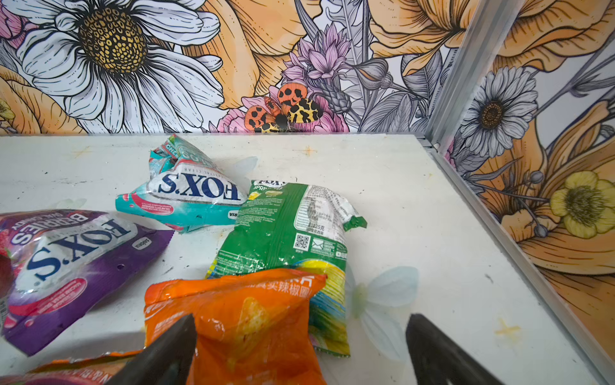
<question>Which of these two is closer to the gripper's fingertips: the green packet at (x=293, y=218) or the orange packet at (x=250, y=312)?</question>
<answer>the orange packet</answer>
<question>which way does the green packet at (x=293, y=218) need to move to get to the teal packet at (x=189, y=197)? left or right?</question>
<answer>left</answer>
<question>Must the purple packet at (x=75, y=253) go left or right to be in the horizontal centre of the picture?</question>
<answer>right</answer>
